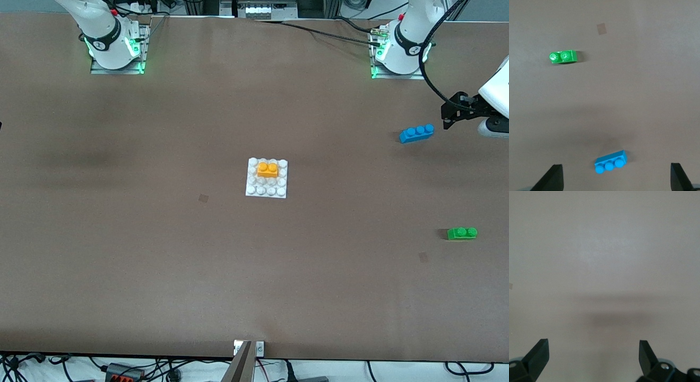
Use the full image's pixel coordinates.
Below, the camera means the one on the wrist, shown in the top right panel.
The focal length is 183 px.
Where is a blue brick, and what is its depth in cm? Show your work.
Position in the image: (611, 161)
Endpoints: (595, 167), (627, 157)
Size in pixels = sqrt((627 - 595)^2 + (167 - 157)^2) = 34 px
Real size ≈ 10.1 cm
Depth = focal length * real size / size in pixels = 183 * 10.1 / 34 = 54.4 cm
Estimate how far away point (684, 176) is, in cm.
12.5
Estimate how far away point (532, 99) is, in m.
0.575
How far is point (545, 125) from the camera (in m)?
0.588
